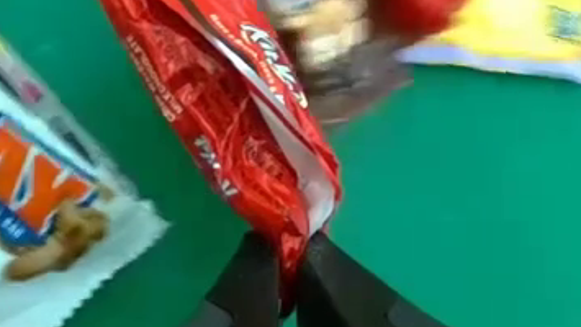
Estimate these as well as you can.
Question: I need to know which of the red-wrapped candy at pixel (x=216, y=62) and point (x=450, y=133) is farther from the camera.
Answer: point (x=450, y=133)

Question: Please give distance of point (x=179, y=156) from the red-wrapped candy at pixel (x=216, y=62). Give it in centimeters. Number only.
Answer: 3.9

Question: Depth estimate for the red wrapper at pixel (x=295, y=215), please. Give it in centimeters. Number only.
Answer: 9.5

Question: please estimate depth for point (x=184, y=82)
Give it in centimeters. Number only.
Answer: 9.3

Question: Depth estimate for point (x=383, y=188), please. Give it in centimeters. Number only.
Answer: 14.5

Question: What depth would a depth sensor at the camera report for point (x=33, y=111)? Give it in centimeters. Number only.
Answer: 9.8

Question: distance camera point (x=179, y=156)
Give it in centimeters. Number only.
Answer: 12.7

